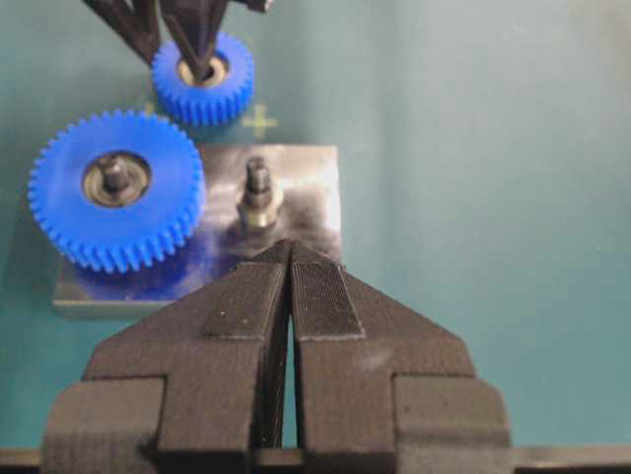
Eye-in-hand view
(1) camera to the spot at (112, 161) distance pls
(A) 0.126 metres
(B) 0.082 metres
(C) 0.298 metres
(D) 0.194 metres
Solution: C
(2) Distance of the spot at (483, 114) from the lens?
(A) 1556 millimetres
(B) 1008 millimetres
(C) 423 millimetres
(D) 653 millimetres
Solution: C
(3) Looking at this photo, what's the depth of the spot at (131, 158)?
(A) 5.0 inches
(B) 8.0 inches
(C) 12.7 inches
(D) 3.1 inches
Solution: C
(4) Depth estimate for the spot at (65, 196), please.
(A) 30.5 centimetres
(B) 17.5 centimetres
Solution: A
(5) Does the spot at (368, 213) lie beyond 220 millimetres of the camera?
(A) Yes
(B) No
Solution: A
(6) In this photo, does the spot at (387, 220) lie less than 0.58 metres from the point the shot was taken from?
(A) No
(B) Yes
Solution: B
